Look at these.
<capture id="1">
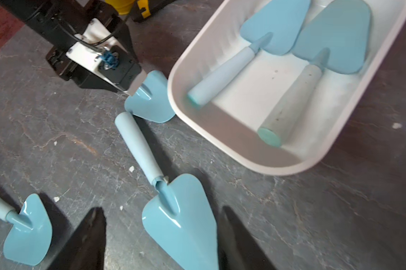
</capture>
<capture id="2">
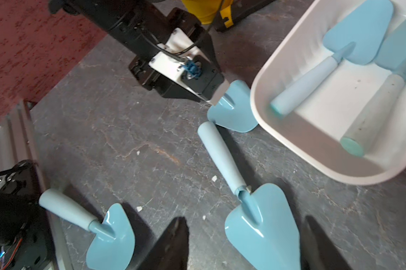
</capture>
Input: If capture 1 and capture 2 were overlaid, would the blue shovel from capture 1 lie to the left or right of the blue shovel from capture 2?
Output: left
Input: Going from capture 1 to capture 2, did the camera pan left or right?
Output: left
